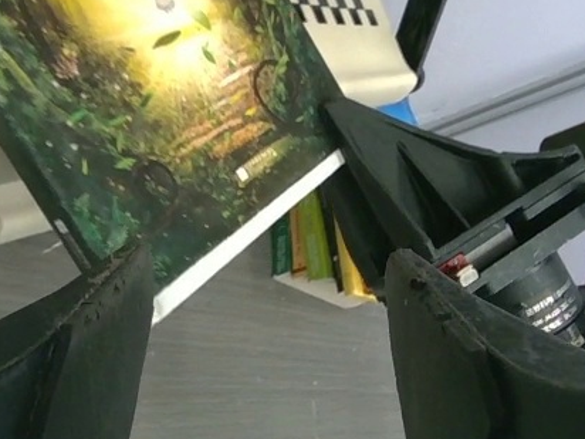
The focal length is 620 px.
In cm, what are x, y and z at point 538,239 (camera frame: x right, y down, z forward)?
(10.4, 0.8, 26.2)

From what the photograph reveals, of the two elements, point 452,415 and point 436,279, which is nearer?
point 452,415

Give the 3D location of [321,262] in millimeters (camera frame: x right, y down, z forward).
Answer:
(27, 40, 593)

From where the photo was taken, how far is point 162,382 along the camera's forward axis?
1.587 feet

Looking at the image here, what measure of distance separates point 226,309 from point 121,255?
1.438 feet

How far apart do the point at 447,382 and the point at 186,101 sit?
15.2cm

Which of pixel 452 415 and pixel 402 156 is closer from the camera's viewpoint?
pixel 452 415

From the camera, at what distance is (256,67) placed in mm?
246

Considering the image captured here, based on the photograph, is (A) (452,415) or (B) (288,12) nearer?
(A) (452,415)

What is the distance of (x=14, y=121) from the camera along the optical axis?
0.555 feet

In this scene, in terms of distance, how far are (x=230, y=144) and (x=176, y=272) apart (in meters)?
0.057

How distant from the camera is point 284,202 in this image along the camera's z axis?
238 millimetres

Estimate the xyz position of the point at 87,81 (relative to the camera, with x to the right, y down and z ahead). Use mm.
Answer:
(-64, -43, 188)

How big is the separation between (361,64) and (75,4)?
0.227 m

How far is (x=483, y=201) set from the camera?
0.275 metres

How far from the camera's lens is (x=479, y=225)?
256 millimetres

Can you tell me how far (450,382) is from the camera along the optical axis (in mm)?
91

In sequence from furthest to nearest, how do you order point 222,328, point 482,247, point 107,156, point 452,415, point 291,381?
point 291,381
point 222,328
point 482,247
point 107,156
point 452,415

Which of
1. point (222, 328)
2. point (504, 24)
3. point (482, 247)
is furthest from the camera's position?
point (504, 24)

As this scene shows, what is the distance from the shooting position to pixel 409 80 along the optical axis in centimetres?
43.4

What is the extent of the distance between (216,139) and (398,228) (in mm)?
88

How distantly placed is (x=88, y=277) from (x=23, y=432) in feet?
0.151

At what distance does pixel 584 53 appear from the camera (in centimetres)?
88.6
